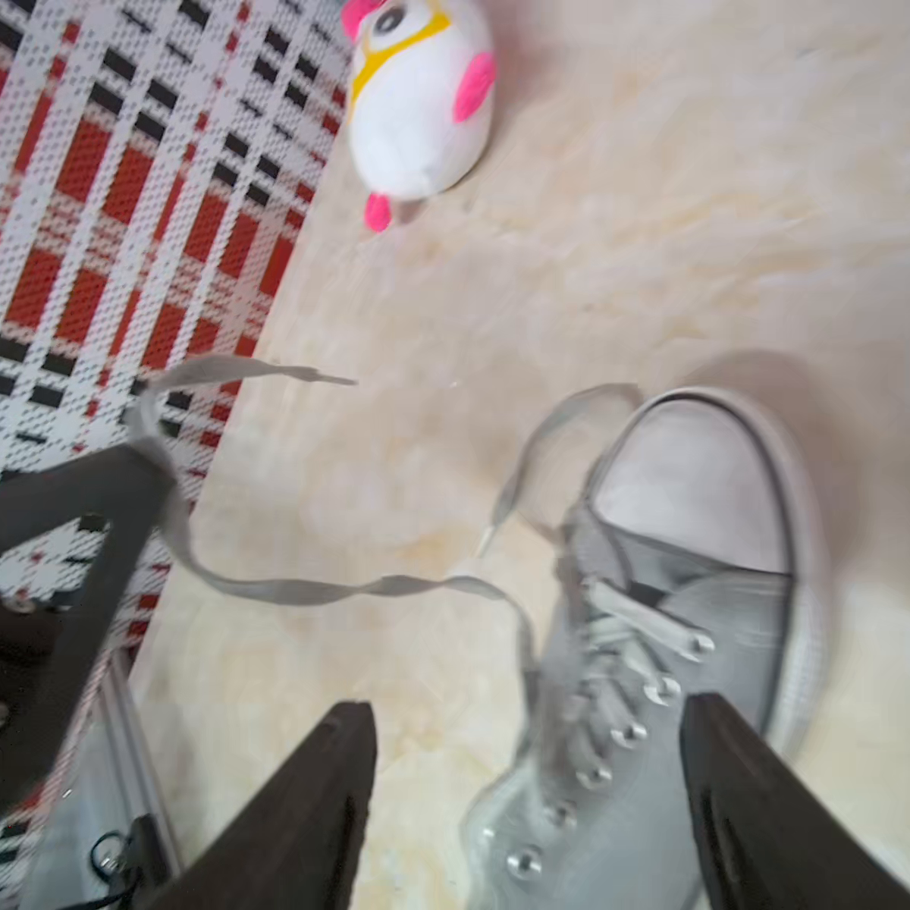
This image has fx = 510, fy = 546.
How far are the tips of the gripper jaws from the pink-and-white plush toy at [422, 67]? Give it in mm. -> 339 mm
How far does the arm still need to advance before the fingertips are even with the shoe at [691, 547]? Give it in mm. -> 73 mm
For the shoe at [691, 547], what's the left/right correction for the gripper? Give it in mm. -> Right by 54 mm
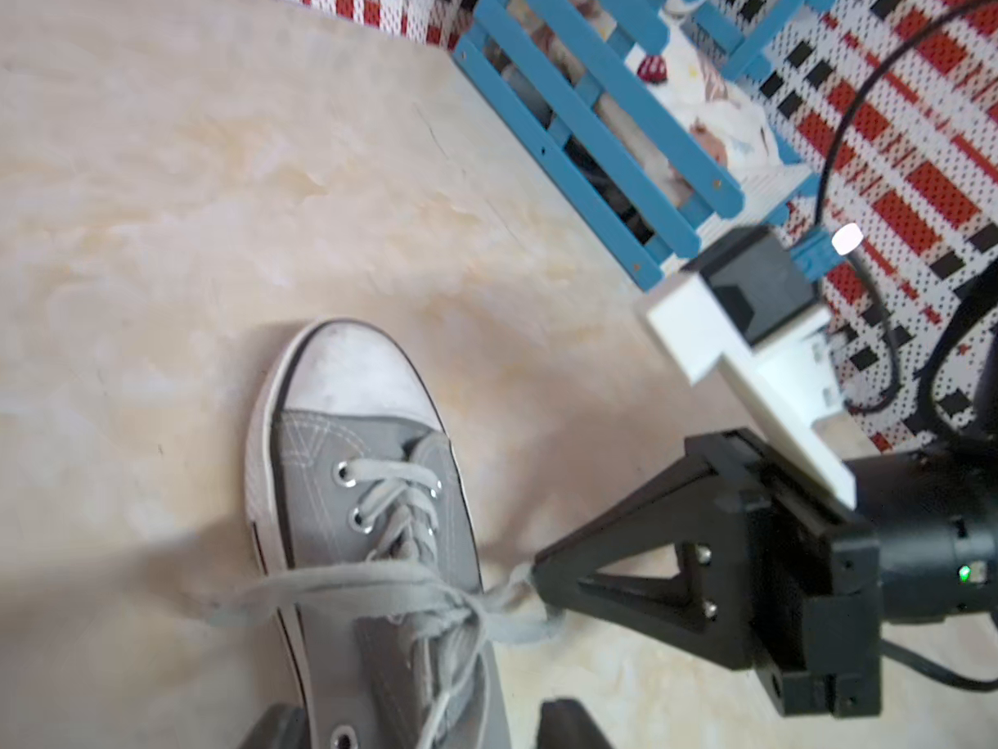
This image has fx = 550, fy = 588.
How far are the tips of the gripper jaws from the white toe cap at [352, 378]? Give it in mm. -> 140 mm
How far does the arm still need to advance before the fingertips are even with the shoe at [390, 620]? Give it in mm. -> 54 mm
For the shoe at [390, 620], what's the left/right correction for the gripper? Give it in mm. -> Left by 8 mm
